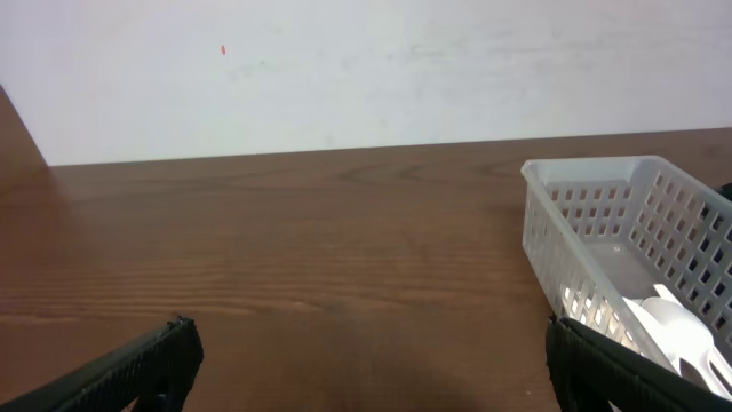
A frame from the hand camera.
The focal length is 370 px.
Estimate the left/right move needed to align the gripper with the spoon located at (687,331).
Right by 227 mm.
how far do the fingers have to go forward to get to the spoon located at (687,331)
126 mm.
